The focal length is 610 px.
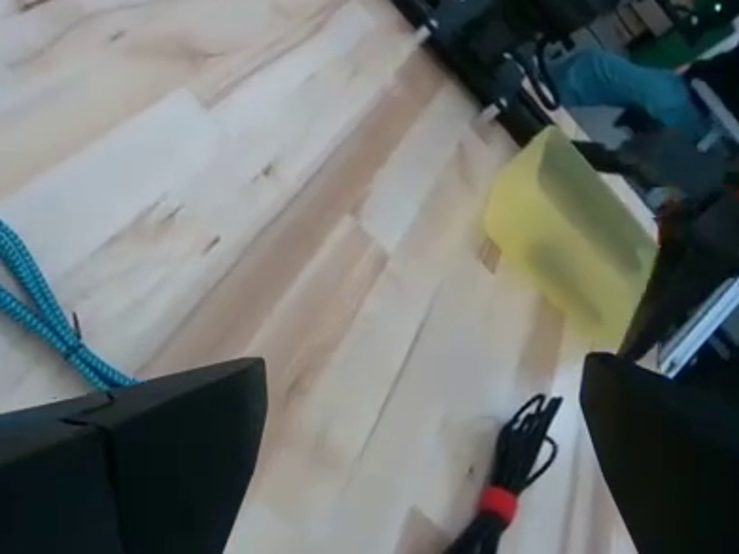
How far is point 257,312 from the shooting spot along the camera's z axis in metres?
0.345

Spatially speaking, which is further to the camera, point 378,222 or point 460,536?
point 378,222

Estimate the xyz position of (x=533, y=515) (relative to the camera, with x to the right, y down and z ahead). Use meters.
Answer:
(0.113, 0.164, 0.420)

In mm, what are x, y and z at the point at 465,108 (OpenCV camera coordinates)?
(100, -174, 635)

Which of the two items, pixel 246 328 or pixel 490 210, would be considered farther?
pixel 490 210

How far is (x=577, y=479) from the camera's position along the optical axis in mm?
472

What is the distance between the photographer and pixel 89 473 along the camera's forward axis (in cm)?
6.5

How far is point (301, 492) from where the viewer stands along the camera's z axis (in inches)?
12.29

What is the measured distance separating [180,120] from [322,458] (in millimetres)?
218

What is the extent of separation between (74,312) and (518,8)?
0.519 m

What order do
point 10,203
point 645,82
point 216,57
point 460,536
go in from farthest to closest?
point 645,82 > point 216,57 > point 460,536 > point 10,203

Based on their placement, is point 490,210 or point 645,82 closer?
point 490,210

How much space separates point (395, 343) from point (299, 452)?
11.3cm

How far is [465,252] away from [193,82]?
24.9cm

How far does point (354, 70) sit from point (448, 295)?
8.40 inches

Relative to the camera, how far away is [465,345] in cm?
45.4

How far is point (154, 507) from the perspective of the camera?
0.222 ft

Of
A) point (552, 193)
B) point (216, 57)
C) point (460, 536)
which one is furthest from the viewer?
point (552, 193)

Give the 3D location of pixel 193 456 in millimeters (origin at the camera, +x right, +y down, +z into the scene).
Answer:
(-22, 23, 77)

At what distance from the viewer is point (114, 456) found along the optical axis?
0.069 meters

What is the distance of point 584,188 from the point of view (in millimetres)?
597

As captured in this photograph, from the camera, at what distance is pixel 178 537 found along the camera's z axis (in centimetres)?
7.3

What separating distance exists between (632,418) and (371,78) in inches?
19.39
